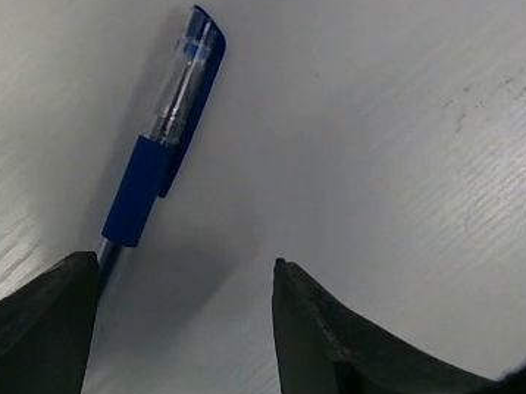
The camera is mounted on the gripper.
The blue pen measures 0.6 inches across.
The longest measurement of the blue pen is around 3.2 inches.
